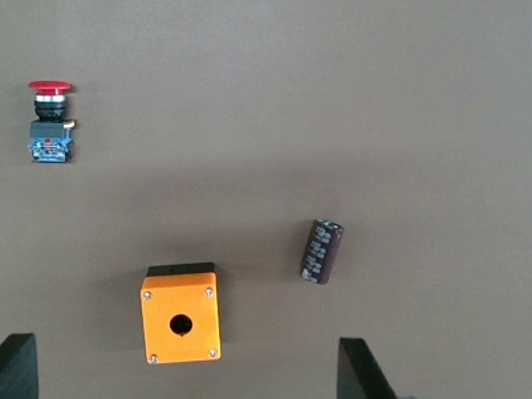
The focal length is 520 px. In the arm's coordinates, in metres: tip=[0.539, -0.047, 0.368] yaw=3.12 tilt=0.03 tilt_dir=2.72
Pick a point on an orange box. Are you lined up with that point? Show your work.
Orange box: pixel (177, 293)
Where the gripper would land: (203, 175)
Offset right in the picture: about -0.026 m
Offset up in the picture: about -0.105 m
Picture right, in the arm's axes = (cos(yaw), sin(yaw)) = (cos(3.12), sin(3.12)) = (-1.000, 0.022)
Picture up, in the arm's axes = (-sin(yaw), cos(yaw)) = (-0.022, -1.000)
Move = offset right * picture right + offset up * picture up = -0.026 * (-1.000, 0.022) + (-0.105) * (-0.022, -1.000) = (0.028, 0.104) m
Goal = tip + move = (0.539, -0.047) + (0.028, 0.104) = (0.567, 0.057) m
Length of the move = sqrt(0.028^2 + 0.104^2) = 0.108 m
Lined up (within 0.02 m)? 0.108 >= 0.02, so no
